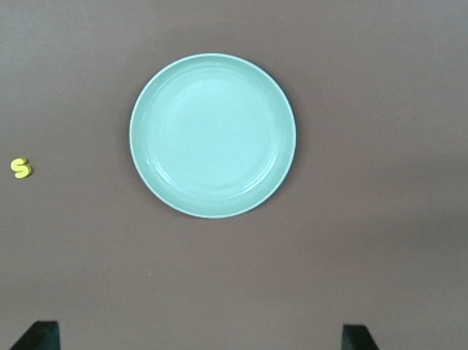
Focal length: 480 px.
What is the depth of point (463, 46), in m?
0.574
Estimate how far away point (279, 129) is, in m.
0.583
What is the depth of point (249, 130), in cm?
59.1
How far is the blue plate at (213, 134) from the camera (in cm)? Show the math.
Actual size ≈ 20.1 cm
Edge pixels: (212, 53), (212, 218)
Size in pixels = 218 - 53 = 165 px
Depth = focal length * actual size / size in pixels = 480 * 20.1 / 165 = 58.5 cm
